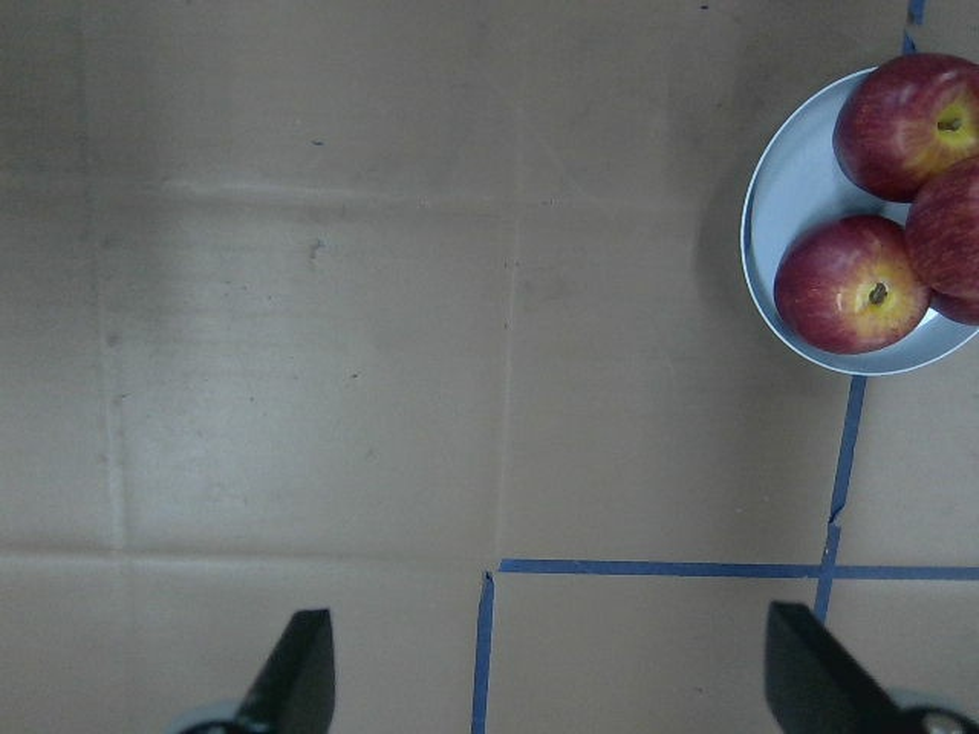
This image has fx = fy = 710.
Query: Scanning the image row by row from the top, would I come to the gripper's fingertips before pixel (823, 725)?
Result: yes
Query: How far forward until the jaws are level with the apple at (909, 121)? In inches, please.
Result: 8.5 in
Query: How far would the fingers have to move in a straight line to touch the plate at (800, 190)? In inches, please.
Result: 14.2 in
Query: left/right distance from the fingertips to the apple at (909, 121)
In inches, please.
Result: 7.9 in right
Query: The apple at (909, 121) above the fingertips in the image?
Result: yes
